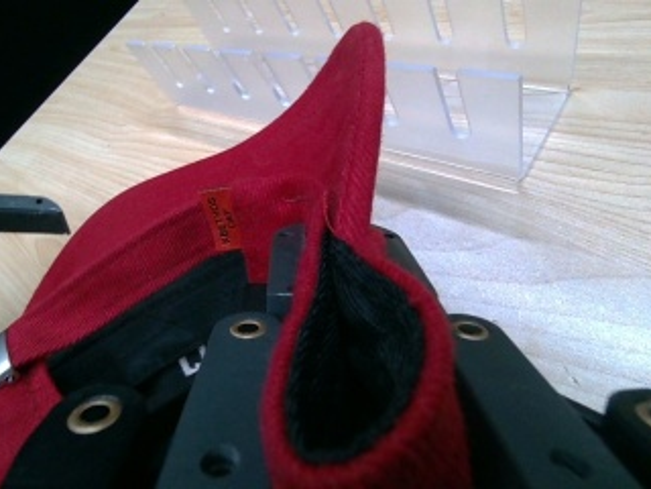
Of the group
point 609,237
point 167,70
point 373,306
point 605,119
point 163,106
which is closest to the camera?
point 373,306

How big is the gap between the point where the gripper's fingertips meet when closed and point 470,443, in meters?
0.058

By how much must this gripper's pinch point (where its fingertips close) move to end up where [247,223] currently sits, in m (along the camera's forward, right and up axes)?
(0.049, -0.030, 0.014)

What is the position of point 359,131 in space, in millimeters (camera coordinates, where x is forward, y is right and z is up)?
(114, 8, 29)

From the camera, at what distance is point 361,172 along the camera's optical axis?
0.346ft

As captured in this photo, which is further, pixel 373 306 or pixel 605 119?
pixel 605 119

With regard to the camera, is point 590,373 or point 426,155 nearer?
point 590,373

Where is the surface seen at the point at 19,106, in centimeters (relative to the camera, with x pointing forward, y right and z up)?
(57.8, -42.2, 19.0)

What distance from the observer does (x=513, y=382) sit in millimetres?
66

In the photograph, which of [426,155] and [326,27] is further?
[326,27]

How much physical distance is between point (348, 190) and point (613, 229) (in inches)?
6.03

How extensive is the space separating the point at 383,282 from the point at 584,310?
0.473 feet

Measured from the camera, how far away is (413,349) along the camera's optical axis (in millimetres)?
69

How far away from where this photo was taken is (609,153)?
21.7cm

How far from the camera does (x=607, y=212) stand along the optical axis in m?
0.203

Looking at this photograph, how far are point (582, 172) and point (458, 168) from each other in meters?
0.057

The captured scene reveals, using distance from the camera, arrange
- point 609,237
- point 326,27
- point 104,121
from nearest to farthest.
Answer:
point 609,237, point 326,27, point 104,121

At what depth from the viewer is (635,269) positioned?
187mm

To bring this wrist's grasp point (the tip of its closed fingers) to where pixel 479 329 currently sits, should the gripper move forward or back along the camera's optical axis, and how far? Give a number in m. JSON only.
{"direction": "back", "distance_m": 0.032}

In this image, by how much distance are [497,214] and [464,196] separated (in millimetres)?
20

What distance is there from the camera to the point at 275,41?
0.332m

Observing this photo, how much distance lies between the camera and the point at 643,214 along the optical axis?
0.647 feet

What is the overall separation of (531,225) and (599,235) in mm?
27

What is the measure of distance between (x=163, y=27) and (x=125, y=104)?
117 mm

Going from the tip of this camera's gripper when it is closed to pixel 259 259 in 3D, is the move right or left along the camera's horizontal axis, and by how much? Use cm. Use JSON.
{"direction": "left", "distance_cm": 2.6}

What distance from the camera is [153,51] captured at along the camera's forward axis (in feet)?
1.037

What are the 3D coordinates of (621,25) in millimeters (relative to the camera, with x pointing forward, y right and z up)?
(254, 163, 121)
